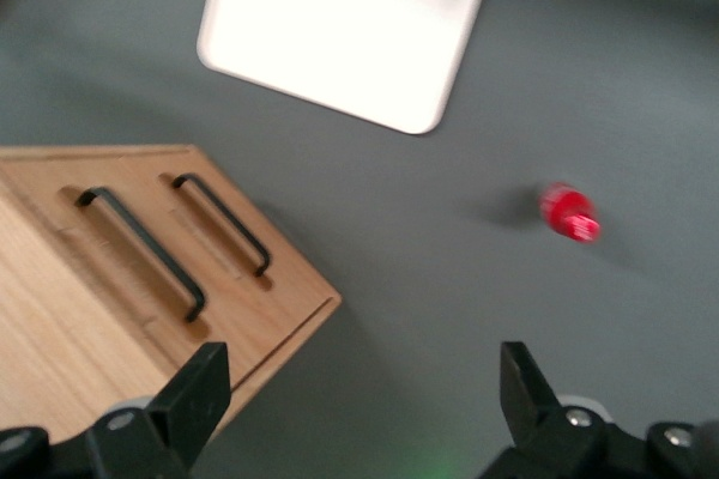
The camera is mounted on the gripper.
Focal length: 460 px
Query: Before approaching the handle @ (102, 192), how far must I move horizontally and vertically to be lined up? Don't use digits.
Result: Two hundred seventy-nine millimetres to the left, fourteen millimetres up.
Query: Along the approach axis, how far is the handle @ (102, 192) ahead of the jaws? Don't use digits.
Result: Three hundred seven millimetres.
